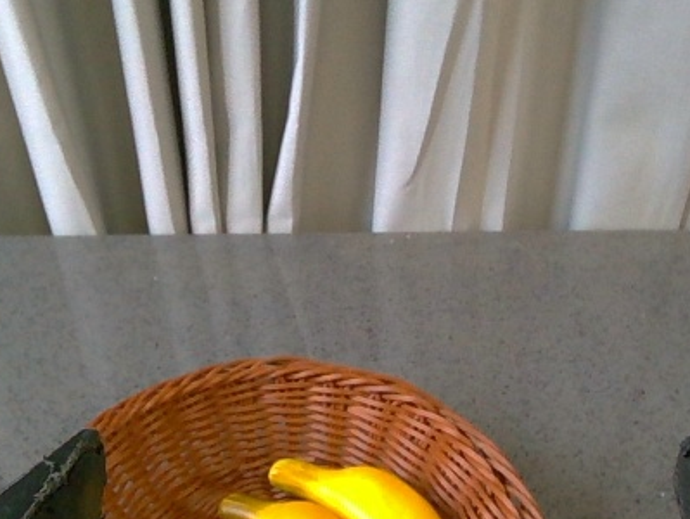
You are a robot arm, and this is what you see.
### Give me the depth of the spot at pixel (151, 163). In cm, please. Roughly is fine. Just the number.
60

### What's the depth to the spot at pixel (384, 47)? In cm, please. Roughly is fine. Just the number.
55

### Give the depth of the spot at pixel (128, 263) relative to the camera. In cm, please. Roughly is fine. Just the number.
60

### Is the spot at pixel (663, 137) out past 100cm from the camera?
no

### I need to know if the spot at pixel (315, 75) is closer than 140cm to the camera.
yes

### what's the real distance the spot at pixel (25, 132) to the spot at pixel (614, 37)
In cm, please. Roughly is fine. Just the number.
49

